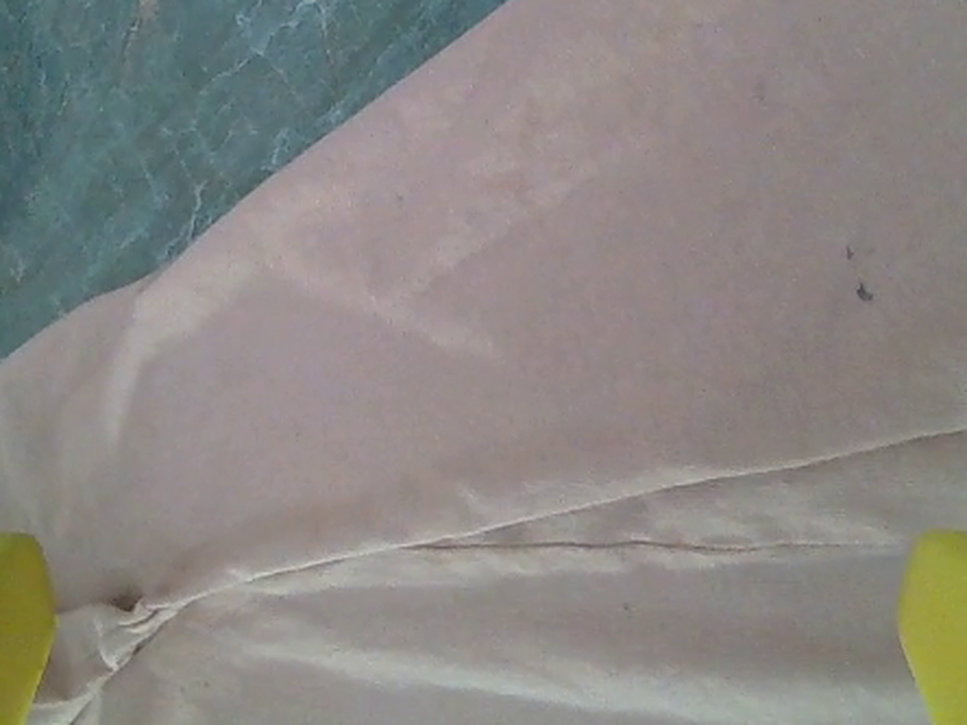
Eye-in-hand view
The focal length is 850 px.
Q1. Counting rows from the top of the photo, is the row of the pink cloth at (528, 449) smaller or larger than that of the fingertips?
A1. The row number is smaller for the pink cloth at (528, 449).

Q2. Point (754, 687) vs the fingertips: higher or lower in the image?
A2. In the image, point (754, 687) appears lower than the fingertips.

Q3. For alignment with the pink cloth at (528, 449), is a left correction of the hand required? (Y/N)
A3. N.

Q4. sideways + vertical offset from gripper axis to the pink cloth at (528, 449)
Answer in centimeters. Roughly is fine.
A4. 1 centimeter right and 7 centimeters down.

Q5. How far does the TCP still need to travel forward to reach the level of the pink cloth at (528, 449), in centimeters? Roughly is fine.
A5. 11 centimeters forward.

